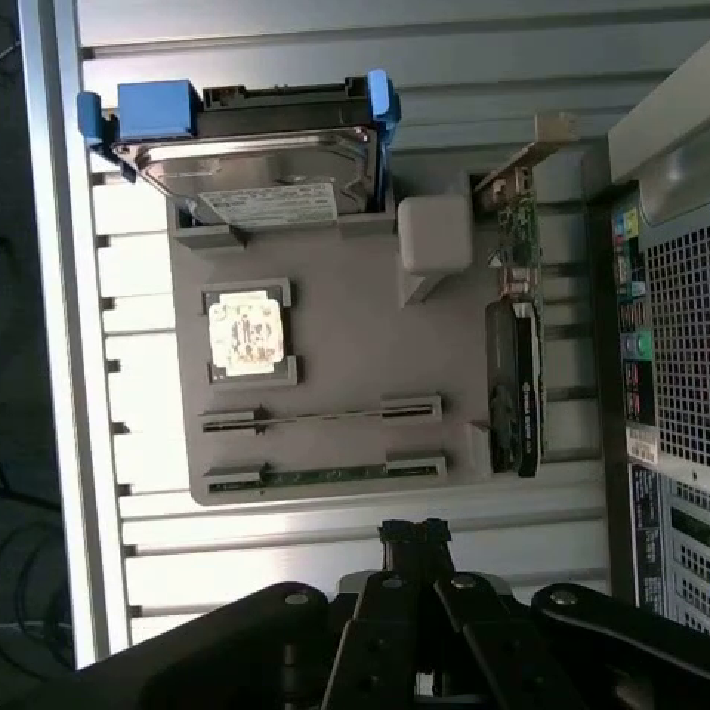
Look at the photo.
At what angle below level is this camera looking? ~88 deg
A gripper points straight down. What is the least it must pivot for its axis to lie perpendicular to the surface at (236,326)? ~2 deg
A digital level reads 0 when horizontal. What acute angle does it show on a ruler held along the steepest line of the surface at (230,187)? ~89 deg
